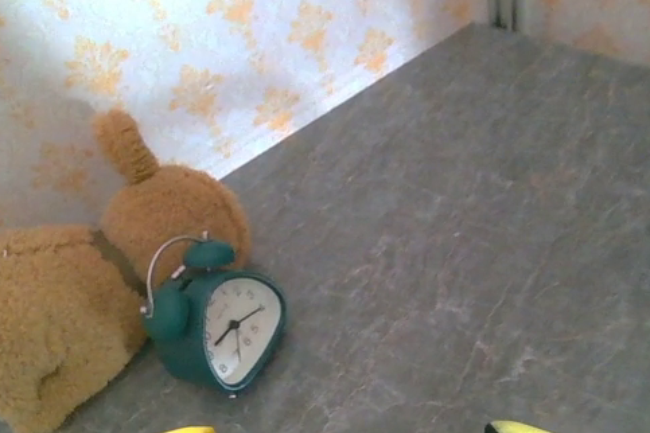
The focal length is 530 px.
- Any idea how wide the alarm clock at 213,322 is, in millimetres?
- 106 millimetres
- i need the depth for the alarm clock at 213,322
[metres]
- 0.35 metres
